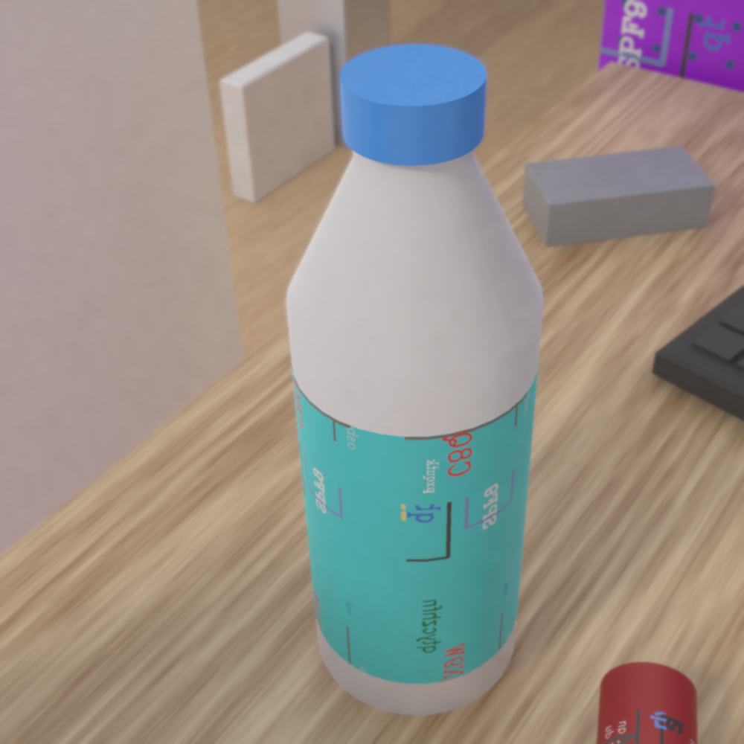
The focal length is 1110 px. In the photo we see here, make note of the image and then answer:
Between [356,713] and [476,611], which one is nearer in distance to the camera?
[476,611]

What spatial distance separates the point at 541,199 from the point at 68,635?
283 mm

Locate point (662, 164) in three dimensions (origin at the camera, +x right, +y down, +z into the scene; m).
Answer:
(0.135, -0.096, 0.515)

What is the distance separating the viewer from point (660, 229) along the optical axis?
511 millimetres

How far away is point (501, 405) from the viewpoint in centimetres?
25.3

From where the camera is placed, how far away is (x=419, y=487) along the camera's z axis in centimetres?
26.0

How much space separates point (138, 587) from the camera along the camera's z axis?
35.8 cm

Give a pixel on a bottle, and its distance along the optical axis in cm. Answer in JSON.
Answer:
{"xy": [415, 391], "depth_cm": 24.2}

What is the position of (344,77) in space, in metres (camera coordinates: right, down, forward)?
(-0.006, -0.060, 0.227)

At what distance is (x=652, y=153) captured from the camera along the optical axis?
0.523 meters

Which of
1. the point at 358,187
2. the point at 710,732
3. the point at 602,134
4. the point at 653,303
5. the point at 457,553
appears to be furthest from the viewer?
the point at 602,134

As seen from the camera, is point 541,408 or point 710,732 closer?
point 710,732

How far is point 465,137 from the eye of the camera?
224 mm

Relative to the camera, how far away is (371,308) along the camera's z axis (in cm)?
23.7

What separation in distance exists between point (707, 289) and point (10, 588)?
0.306m

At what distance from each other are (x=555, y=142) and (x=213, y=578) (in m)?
0.328

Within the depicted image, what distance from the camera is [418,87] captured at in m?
0.222

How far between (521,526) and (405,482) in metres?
0.050
